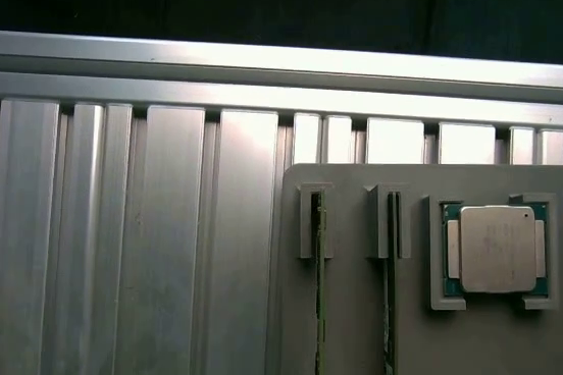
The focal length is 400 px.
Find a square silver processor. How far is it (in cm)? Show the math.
Position in the image: (498, 232)
Endpoints: (498, 206), (498, 292)
Apparent size = 292 - 206 = 86 px
Physical size ≈ 4.2 cm
Distance = focal length · physical size / apparent size = 400 · 4.2 / 86 = 19.5 cm
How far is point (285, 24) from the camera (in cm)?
109.2
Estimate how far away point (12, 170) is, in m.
0.214
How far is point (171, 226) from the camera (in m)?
0.215
